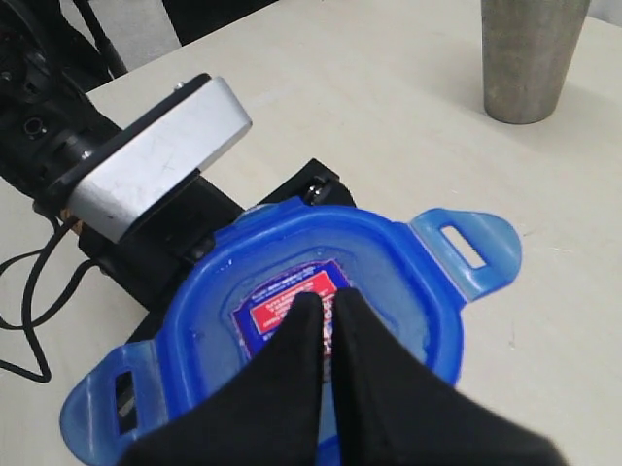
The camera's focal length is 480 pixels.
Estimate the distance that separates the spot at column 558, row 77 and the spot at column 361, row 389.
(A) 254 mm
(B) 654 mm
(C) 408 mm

(C) 408 mm

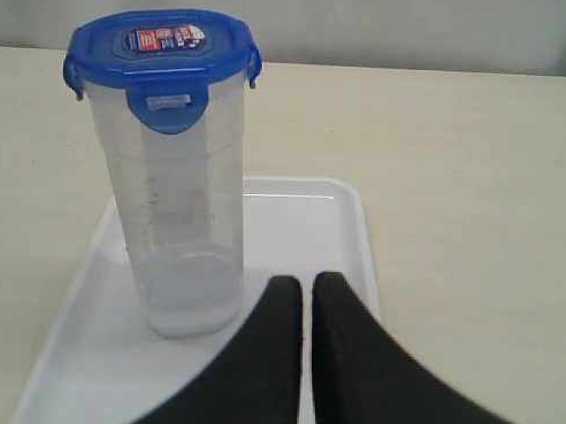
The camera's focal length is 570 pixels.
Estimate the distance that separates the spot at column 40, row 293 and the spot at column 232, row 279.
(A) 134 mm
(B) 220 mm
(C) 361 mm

(A) 134 mm

